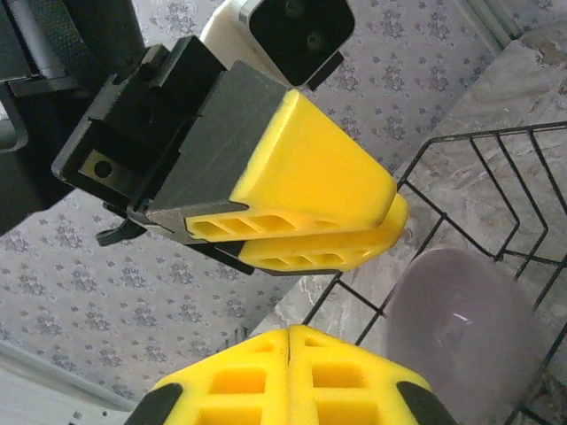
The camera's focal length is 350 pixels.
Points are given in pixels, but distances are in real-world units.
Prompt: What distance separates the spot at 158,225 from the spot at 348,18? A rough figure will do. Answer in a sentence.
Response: Between the spot at 158,225 and the spot at 348,18, the distance is 13 centimetres.

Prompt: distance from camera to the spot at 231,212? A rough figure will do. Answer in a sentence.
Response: In this image, the depth of the spot at 231,212 is roughly 9 centimetres.

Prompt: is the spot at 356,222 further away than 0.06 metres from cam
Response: Yes.

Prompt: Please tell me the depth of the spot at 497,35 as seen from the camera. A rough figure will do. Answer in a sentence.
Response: Measured from the camera, the spot at 497,35 is 60 centimetres away.

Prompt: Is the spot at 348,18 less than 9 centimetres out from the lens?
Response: No.

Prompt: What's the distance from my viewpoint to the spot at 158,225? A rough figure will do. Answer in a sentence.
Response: The depth of the spot at 158,225 is 12 centimetres.

